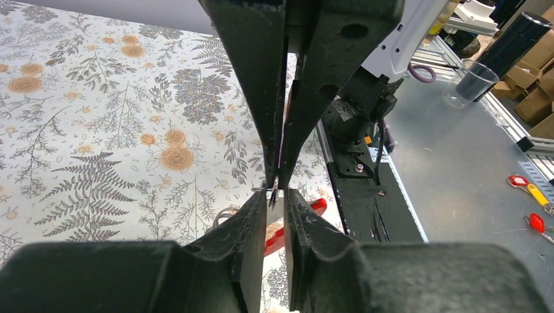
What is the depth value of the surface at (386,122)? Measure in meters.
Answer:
Approx. 0.577 meters
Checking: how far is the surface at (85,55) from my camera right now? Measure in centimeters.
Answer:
Approx. 49.6 centimeters
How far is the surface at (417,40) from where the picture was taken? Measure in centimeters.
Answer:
Approx. 34.5 centimeters
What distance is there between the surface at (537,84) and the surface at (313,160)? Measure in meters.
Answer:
Approx. 3.344 meters
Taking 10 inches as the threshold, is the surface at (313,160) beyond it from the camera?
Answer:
Yes
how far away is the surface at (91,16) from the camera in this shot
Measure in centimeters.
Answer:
Approx. 57.6 centimeters
